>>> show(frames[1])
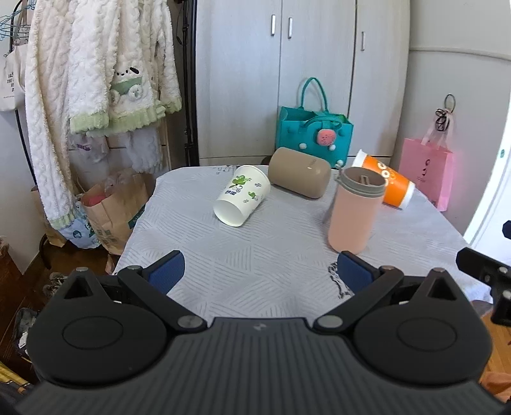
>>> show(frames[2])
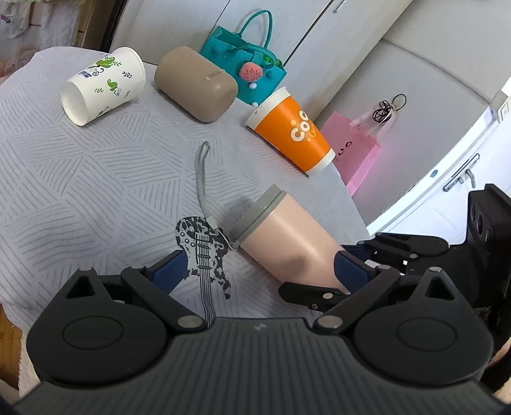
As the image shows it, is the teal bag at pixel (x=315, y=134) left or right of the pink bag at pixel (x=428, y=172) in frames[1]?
Left
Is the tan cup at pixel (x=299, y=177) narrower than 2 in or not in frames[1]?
Nope
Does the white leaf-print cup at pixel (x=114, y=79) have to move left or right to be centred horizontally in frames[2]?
Right
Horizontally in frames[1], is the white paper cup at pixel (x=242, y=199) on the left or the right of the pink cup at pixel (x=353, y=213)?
Left
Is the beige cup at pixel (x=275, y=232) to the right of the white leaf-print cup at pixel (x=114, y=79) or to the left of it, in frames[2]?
Right
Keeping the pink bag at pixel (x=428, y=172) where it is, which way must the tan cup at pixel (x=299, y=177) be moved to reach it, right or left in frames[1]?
Right
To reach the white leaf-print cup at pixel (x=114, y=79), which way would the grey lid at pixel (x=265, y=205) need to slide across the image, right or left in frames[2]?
Left
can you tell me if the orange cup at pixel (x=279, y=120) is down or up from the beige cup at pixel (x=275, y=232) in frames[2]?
Up
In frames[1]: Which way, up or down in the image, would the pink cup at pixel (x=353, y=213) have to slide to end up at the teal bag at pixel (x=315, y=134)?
Up
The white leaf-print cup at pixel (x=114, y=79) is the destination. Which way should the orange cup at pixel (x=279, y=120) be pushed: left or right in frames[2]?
Left
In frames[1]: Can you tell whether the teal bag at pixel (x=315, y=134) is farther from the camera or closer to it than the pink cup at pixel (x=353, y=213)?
Farther
